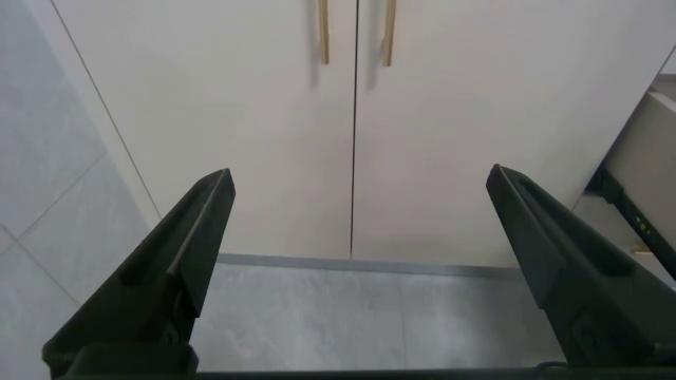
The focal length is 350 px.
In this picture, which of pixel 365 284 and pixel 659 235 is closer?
pixel 659 235

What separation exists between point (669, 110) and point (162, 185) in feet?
2.693

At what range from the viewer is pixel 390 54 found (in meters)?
0.442

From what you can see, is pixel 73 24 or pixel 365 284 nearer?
pixel 73 24

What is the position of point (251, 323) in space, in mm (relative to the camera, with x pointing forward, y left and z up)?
(815, 203, -307)

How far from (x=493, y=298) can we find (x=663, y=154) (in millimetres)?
492

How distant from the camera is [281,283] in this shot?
89.5cm

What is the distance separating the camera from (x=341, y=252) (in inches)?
30.91

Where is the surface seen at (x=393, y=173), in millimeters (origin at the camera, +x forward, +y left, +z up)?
(612, -99, 36)

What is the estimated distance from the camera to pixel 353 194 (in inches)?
25.85

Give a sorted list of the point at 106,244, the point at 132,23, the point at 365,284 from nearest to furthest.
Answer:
the point at 132,23 → the point at 106,244 → the point at 365,284

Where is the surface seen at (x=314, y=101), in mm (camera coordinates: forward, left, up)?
(525, 36, 140)

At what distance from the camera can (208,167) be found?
2.057ft

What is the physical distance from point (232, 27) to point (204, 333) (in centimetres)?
66.6

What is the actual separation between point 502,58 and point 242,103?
378 mm

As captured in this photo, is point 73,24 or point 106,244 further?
point 106,244

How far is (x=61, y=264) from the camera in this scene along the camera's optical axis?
1.754 feet

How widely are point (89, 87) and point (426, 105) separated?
0.521 m

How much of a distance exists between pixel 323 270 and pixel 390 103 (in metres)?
0.544

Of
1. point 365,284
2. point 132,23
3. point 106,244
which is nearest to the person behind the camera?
point 132,23

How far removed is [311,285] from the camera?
0.889 meters

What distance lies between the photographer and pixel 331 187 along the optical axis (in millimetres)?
645

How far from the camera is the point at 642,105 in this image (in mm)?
495
